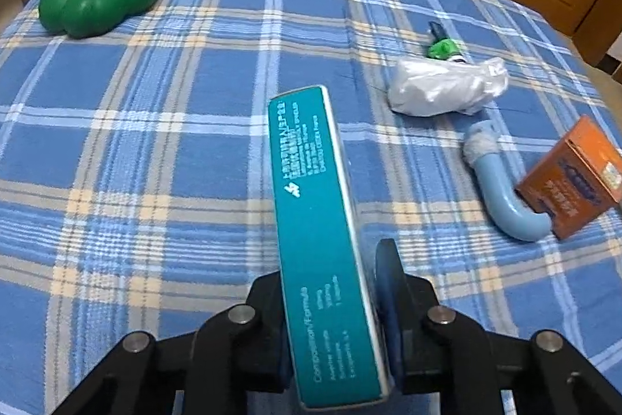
Which one is closer up, the orange box at pixel <574, 179> or the teal box at pixel <328, 237>? Answer in a sentence. -> The teal box is closer to the camera.
Please work out how wide the teal box at pixel <328, 237> is. A rough figure will do. Tell me briefly. -> 20 mm wide.
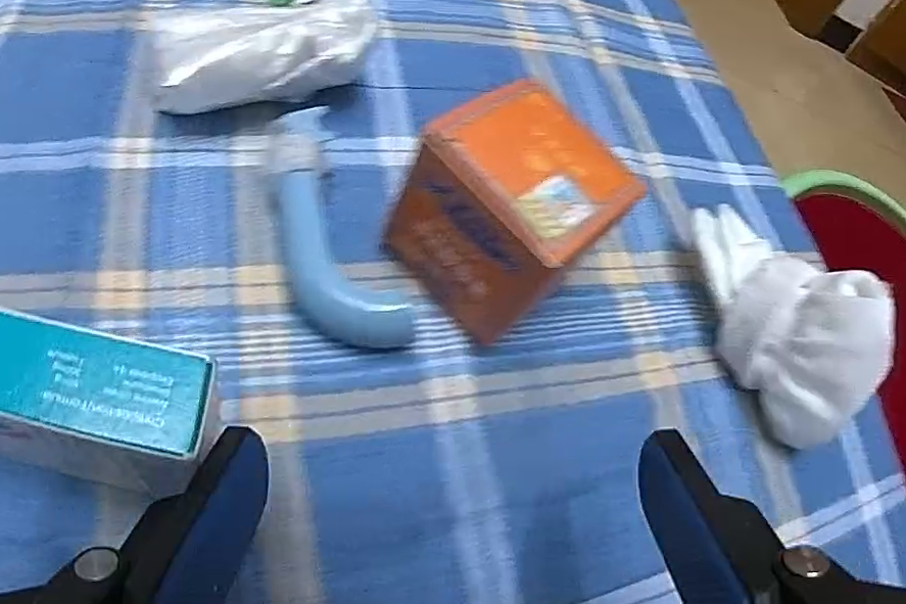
Which one is closer up, the crumpled white wrapper or the orange box at pixel <515, 211>? Answer in a sentence. -> The orange box is closer to the camera.
